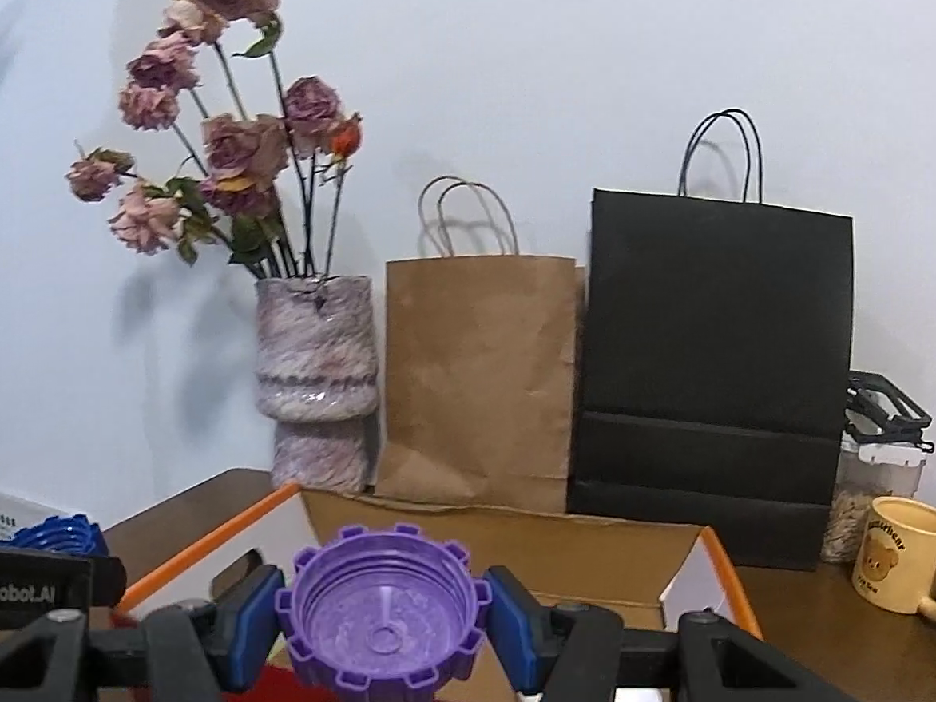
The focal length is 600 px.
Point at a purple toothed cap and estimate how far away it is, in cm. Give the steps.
Location: (382, 617)
Opposite edges: (279, 618), (484, 618)
Span in pixels = 484 - 279 = 205 px
True span ~ 4.5 cm
Depth = focal length * true span / span in pixels = 600 * 4.5 / 205 = 13.2 cm
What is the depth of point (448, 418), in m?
0.60
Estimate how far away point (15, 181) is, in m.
0.86
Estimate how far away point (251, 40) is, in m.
0.64
